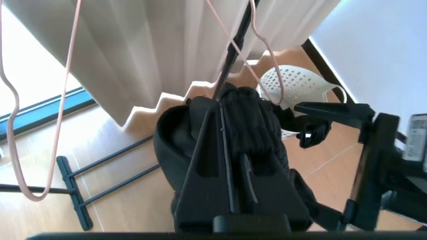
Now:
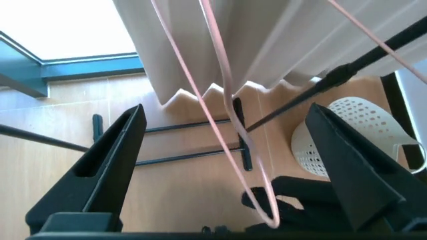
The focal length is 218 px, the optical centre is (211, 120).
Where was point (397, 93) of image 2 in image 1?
[317, 54]
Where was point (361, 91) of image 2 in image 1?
[290, 61]
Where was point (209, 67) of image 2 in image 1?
[150, 78]
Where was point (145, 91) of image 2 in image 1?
[102, 120]
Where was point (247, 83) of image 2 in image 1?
[193, 84]
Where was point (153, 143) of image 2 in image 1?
[124, 164]
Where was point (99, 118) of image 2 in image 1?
[63, 159]
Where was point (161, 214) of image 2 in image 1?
[152, 226]
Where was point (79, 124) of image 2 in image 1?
[44, 171]
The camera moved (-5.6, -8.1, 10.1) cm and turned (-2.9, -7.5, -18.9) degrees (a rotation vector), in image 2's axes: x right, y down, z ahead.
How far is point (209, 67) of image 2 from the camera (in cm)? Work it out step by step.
Same point in image 1: (150, 78)
Lens distortion: small
Without the rotation = (150, 78) rotated by (2.9, 7.5, 18.9) degrees = (197, 55)
Parallax in x = 197 - 209 = -12 px
Pixels from centre = 197 - 211 = -14 px
Depth = (focal length * move right - pixels from centre * move ahead) / parallax = (218 * (-5.6) - (-14) * 10.1) / (-12) = (-1220.8 - (-141.4)) / (-12) = -1079.4 / (-12) = 90.0 cm
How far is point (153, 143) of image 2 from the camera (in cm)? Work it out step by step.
Same point in image 1: (124, 164)
Lens distortion: small
Without the rotation = (124, 164) rotated by (2.9, 7.5, 18.9) degrees = (148, 127)
Parallax in y = 127 - 143 = -16 px
Pixels from centre = 127 - 120 = 7 px
Depth = (focal length * move down - pixels from centre * move ahead) / parallax = (218 * (-8.1) - 7 * 10.1) / (-16) = (-1765.8 - 70.7) / (-16) = -1836.5 / (-16) = 114.8 cm
